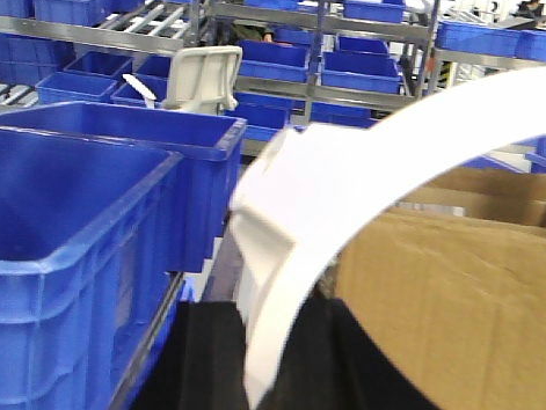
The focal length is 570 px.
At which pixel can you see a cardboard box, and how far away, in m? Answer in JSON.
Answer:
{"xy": [490, 323], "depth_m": 0.399}

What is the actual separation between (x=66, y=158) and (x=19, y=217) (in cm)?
9.7

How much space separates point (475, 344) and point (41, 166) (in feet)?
1.71

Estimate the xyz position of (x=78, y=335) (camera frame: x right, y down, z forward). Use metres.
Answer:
(-0.121, 0.081, 0.357)

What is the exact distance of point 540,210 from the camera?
65.7 cm

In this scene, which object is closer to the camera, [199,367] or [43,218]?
[199,367]

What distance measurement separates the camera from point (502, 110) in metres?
0.11

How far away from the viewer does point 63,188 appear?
686 mm

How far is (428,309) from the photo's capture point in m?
0.40

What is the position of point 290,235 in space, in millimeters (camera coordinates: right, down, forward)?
(3, 5, 100)

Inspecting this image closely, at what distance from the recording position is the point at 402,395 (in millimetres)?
82

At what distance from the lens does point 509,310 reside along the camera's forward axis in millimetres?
395

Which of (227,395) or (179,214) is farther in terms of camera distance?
(179,214)

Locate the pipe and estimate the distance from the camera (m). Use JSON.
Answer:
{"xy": [398, 149], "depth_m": 0.104}

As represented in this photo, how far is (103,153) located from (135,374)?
0.883ft

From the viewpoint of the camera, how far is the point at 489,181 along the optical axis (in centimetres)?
66.6

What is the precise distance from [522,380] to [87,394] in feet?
0.99

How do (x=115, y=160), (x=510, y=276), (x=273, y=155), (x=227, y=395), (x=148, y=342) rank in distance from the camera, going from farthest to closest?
(x=115, y=160) > (x=148, y=342) > (x=510, y=276) > (x=273, y=155) > (x=227, y=395)

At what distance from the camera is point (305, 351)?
0.321 ft
